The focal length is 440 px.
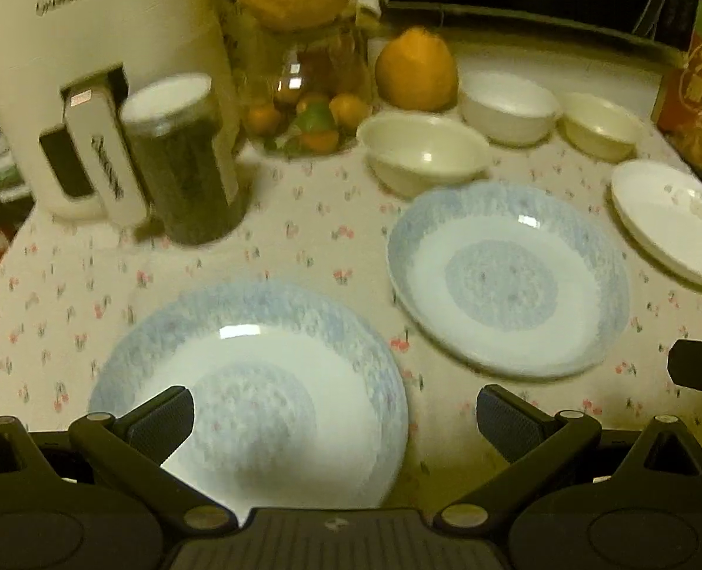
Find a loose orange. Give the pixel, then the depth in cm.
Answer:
[418, 70], 43.1 cm

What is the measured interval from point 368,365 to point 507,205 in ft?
0.616

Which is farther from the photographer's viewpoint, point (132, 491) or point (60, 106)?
point (60, 106)

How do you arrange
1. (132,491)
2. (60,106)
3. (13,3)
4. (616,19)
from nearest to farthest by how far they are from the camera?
(132,491)
(13,3)
(60,106)
(616,19)

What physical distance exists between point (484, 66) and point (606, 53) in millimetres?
193

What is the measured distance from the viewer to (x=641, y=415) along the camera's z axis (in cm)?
22.7

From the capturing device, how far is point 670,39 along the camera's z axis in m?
0.408

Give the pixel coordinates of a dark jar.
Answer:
(185,159)

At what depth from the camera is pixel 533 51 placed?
0.499m

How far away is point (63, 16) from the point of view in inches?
8.80

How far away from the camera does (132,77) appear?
0.284 meters

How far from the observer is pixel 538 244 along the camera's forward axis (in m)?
0.319

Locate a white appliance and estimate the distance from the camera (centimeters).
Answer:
(97, 82), 25.6 centimeters

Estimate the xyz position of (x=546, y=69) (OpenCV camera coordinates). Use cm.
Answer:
(27.7, -30.1, 51.5)

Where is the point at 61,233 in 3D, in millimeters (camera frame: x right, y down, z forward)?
(-282, -51, 358)

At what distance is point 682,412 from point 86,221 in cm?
52.3

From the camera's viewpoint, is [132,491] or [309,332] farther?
[309,332]

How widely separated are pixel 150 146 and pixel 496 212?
267mm

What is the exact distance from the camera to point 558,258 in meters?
0.309

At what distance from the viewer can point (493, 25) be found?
1.591 ft
